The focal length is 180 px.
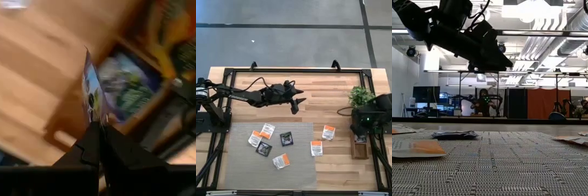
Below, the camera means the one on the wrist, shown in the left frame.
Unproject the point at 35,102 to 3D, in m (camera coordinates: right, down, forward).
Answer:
(-0.101, 0.007, 0.277)

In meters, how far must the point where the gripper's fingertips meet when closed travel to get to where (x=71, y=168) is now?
0.08

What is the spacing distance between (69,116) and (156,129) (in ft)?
0.43

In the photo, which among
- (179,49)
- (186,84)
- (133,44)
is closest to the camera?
(179,49)

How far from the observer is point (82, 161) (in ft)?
0.20

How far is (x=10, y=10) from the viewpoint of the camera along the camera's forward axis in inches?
8.20

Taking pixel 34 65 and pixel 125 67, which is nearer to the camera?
pixel 125 67

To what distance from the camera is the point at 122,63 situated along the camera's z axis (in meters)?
0.18

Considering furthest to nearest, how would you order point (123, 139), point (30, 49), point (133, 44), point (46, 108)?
point (46, 108) > point (30, 49) > point (133, 44) > point (123, 139)

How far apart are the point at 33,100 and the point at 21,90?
2.6cm

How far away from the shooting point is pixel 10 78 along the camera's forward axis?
0.852 feet

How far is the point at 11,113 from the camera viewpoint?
29.6 cm

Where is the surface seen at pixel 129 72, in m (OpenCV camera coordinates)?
(0.031, -0.026, 0.182)

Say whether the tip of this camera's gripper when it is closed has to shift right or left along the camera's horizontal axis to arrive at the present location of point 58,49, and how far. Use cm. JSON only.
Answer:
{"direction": "left", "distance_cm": 5.4}

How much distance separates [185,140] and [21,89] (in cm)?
24.9

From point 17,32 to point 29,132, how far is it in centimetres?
17.6

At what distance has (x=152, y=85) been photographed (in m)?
0.18

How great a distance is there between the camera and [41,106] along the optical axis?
0.28m

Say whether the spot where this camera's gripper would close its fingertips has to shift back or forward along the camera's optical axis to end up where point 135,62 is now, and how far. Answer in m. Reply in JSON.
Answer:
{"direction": "forward", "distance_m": 0.068}

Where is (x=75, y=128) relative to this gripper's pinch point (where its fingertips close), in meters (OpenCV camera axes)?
(-0.040, 0.033, 0.185)

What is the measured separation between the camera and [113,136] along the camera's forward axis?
83 millimetres

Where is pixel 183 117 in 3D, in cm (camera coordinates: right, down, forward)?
(10.4, 2.4, 22.4)

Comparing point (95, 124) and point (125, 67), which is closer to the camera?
point (95, 124)

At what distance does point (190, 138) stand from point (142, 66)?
139 millimetres

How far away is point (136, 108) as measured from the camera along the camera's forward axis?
0.19 metres

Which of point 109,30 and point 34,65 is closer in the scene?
point 109,30

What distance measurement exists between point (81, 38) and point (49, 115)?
13.7 centimetres
